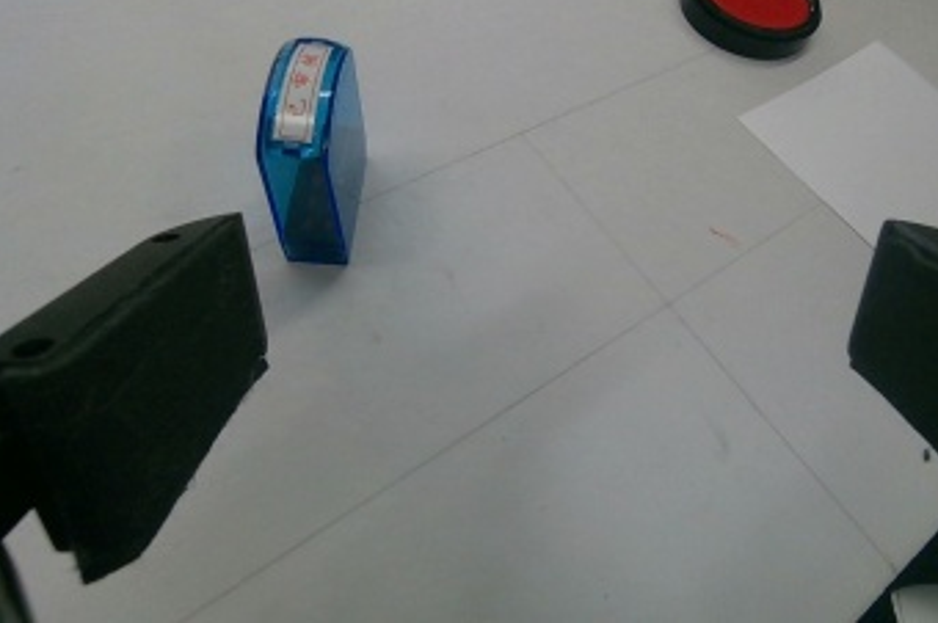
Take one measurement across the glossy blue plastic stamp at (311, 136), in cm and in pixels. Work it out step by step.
Actual span ≈ 6.8 cm
Edge pixels: (311, 39), (311, 260)
Span in pixels = 260 − 39 = 221 px
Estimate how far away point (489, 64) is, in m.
0.261
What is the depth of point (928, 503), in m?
0.192
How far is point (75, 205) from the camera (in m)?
0.200
